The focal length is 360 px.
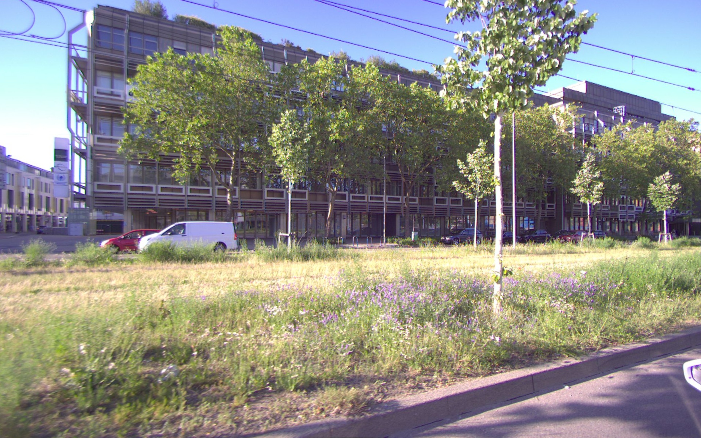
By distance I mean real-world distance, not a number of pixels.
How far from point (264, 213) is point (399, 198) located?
54.9 feet

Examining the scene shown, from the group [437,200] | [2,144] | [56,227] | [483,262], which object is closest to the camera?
[483,262]

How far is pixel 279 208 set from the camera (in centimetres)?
4043

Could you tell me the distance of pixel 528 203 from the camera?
5640 cm

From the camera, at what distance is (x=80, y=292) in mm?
6411

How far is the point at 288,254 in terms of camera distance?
12.8 m

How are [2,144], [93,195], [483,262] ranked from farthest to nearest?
[93,195] → [2,144] → [483,262]

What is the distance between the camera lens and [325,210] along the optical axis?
45774 mm

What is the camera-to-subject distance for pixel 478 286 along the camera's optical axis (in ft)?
19.5

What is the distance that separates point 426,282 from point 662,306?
3.73 metres

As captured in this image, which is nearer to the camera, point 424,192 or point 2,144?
point 2,144

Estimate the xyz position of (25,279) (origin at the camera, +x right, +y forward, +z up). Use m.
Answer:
(-7.21, 7.90, -1.22)

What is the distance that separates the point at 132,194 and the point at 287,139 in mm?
24997

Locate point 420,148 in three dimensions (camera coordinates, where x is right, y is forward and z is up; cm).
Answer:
(643, 3424, 670)

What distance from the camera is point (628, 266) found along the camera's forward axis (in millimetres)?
7493

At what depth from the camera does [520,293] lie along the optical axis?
20.1 feet

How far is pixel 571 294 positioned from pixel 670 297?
5.93ft

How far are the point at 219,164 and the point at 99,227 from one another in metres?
48.6

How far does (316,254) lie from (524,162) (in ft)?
138

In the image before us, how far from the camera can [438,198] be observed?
50.0 meters

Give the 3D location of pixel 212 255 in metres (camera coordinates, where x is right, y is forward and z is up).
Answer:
(-5.03, 12.86, -1.16)

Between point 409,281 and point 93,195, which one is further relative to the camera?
point 93,195

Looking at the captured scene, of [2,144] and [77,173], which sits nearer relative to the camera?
[2,144]
